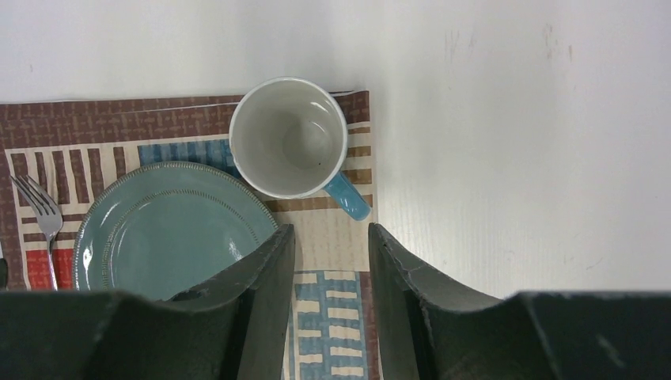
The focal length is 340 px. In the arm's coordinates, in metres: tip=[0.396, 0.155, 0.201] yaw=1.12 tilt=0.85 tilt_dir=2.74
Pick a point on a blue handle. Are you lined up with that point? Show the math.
Blue handle: pixel (341, 189)
Spot straight below the gripper: (339, 209)
Error right in the picture ≈ 0.001 m
Error up in the picture ≈ 0.015 m
Picture right, in the arm's axes = (cos(yaw), sin(yaw)) = (cos(1.12), sin(1.12)) = (0.436, 0.900)
Picture up, in the arm's axes = (-sin(yaw), cos(yaw)) = (-0.900, 0.436)
Move = error right × picture right + error up × picture up = 0.001 × (0.436, 0.900) + 0.015 × (-0.900, 0.436) = (-0.013, 0.007) m
Goal = tip + move = (0.396, 0.155) + (-0.013, 0.007) = (0.383, 0.162) m
Length of the move = √((-0.013)² + 0.007²) = 0.015 m
Lined up (within 0.02 m)? 0.015 < 0.02, so yes
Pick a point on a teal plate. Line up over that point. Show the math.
Teal plate: pixel (178, 221)
Spot straight below the gripper: (339, 209)
Error right in the picture ≈ -0.164 m
Error up in the picture ≈ -0.019 m
Picture right, in the arm's axes = (cos(yaw), sin(yaw)) = (cos(1.12), sin(1.12)) = (0.436, 0.900)
Picture up, in the arm's axes = (-sin(yaw), cos(yaw)) = (-0.900, 0.436)
Move = error right × picture right + error up × picture up = -0.164 × (0.436, 0.900) + (-0.019) × (-0.900, 0.436) = (-0.054, -0.156) m
Goal = tip + move = (0.396, 0.155) + (-0.054, -0.156) = (0.342, -0.001) m
Length of the move = √((-0.054)² + (-0.156)²) = 0.165 m
Lined up to begin with (within 0.02 m)? 0.165 ≥ 0.02, so no
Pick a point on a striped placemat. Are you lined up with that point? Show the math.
Striped placemat: pixel (73, 142)
Spot straight below the gripper: (339, 209)
Error right in the picture ≈ -0.275 m
Error up in the picture ≈ 0.059 m
Picture right, in the arm's axes = (cos(yaw), sin(yaw)) = (cos(1.12), sin(1.12)) = (0.436, 0.900)
Picture up, in the arm's axes = (-sin(yaw), cos(yaw)) = (-0.900, 0.436)
Move = error right × picture right + error up × picture up = -0.275 × (0.436, 0.900) + 0.059 × (-0.900, 0.436) = (-0.173, -0.222) m
Goal = tip + move = (0.396, 0.155) + (-0.173, -0.222) = (0.223, -0.067) m
Length of the move = √((-0.173)² + (-0.222)²) = 0.281 m
Lined up (within 0.02 m)? 0.281 ≥ 0.02, so no
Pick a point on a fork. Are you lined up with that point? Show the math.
Fork: pixel (36, 195)
Spot straight below the gripper: (339, 209)
Error right in the picture ≈ -0.317 m
Error up in the picture ≈ 0.005 m
Picture right, in the arm's axes = (cos(yaw), sin(yaw)) = (cos(1.12), sin(1.12)) = (0.436, 0.900)
Picture up, in the arm's axes = (-sin(yaw), cos(yaw)) = (-0.900, 0.436)
Move = error right × picture right + error up × picture up = -0.317 × (0.436, 0.900) + 0.005 × (-0.900, 0.436) = (-0.143, -0.283) m
Goal = tip + move = (0.396, 0.155) + (-0.143, -0.283) = (0.253, -0.128) m
Length of the move = √((-0.143)² + (-0.283)²) = 0.317 m
Lined up (within 0.02 m)? 0.317 ≥ 0.02, so no
